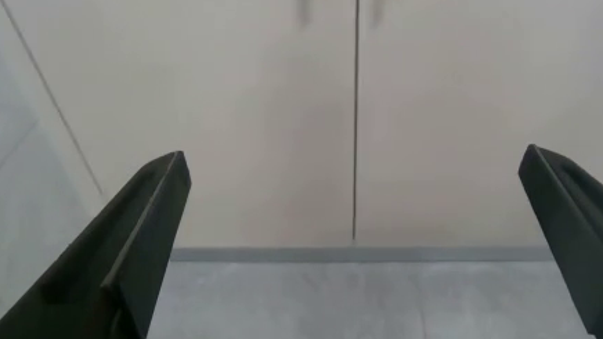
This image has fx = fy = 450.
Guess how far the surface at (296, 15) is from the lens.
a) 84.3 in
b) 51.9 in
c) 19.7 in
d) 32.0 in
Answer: c
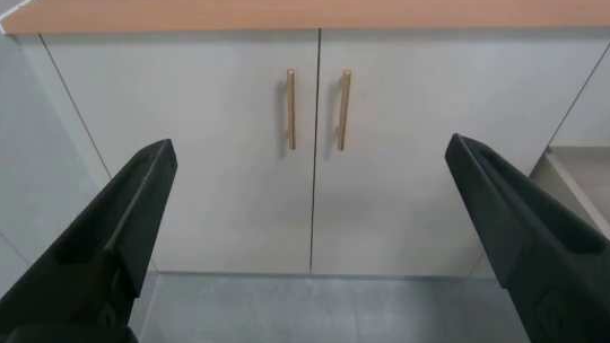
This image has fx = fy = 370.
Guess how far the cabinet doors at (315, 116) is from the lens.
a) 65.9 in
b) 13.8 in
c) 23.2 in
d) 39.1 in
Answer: c
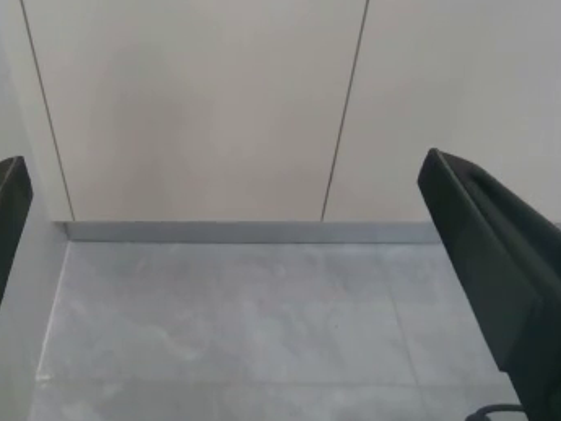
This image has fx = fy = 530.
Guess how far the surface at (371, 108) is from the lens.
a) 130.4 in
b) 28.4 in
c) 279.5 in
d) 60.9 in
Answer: b
